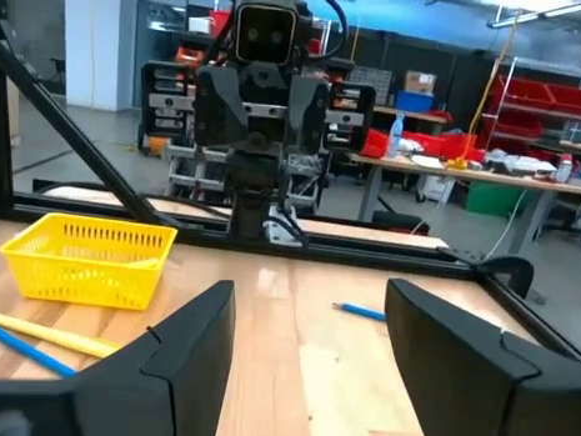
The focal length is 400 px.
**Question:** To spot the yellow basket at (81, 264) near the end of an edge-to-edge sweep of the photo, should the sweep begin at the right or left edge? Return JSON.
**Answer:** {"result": "right"}

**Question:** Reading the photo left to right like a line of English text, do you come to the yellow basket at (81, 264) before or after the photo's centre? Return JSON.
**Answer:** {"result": "before"}

